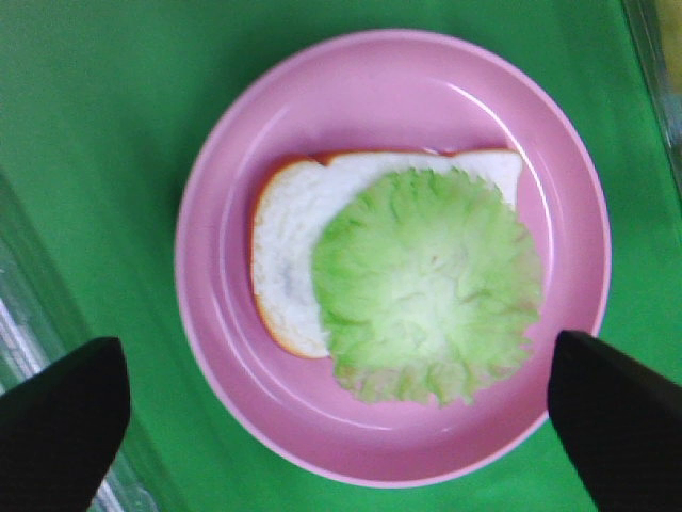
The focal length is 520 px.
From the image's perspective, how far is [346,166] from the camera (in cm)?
24.1

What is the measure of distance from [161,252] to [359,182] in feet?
0.33

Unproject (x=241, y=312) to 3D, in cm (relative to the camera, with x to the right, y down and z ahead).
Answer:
(-4.6, 3.8, 24.9)

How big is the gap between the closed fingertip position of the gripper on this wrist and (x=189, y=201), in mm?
127

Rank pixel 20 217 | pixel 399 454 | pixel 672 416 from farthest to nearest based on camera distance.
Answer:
pixel 399 454, pixel 20 217, pixel 672 416

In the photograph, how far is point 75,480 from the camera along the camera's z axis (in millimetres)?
98

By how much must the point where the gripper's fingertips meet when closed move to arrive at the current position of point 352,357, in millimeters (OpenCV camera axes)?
(6, 28, 130)

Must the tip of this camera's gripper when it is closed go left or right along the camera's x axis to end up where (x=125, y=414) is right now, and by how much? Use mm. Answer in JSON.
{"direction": "left", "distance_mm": 48}

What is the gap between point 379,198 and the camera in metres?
0.24

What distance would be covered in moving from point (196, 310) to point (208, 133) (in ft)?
0.27

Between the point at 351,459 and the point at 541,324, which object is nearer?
the point at 351,459

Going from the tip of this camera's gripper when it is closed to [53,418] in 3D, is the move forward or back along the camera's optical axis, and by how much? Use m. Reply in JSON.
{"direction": "back", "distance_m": 0.030}

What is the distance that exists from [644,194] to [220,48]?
24.3 centimetres

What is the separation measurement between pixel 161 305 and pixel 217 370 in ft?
0.15

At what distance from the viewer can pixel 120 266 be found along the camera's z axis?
0.25 m

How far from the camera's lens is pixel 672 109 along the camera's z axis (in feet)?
0.95

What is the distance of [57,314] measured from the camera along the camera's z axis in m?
0.24

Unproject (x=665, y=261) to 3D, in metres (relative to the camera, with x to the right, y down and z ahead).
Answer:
(0.190, 0.017, 0.309)

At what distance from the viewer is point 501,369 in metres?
0.27

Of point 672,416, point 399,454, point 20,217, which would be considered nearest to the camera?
point 672,416

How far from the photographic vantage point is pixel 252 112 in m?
0.23

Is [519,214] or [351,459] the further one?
[519,214]

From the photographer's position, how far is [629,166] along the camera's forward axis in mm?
297

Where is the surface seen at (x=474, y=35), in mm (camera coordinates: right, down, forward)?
(69, -100, 269)

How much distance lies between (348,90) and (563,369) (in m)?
0.17

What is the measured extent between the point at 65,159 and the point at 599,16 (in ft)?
0.91
